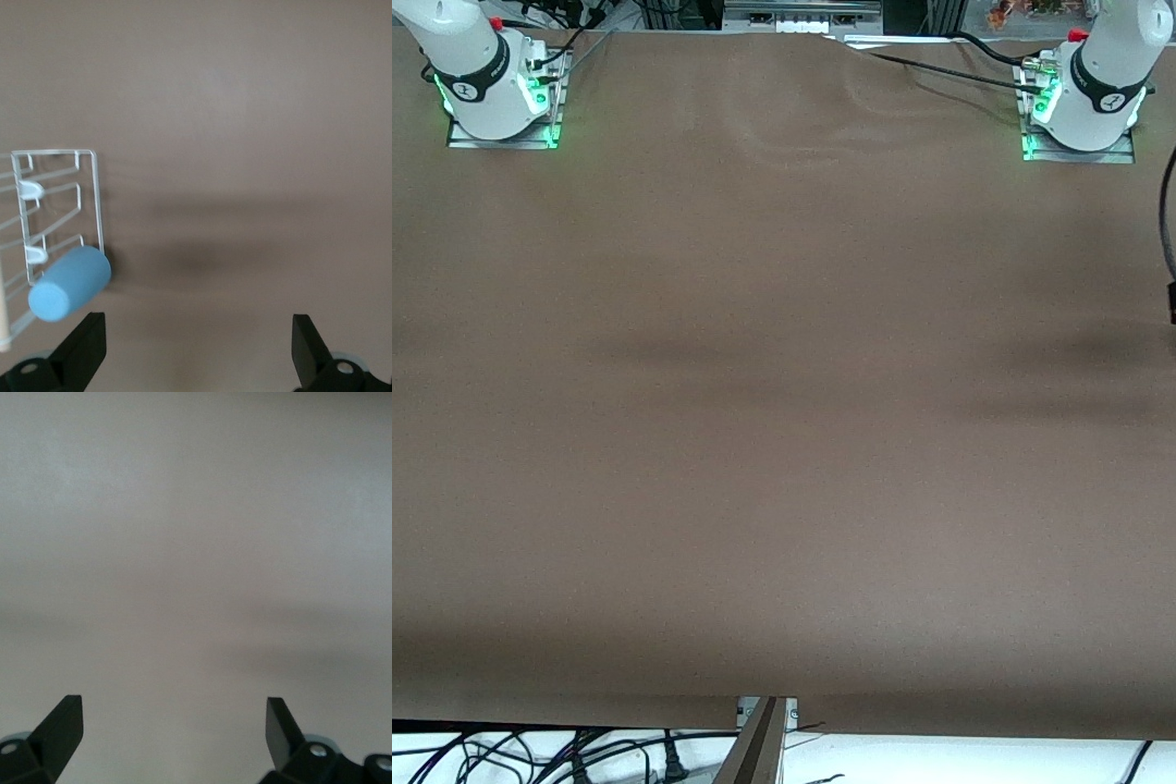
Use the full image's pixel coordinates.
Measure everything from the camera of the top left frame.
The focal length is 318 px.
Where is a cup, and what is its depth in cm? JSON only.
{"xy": [70, 284], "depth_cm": 41.8}
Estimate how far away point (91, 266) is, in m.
0.476
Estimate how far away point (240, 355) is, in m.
0.573
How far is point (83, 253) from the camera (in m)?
0.492
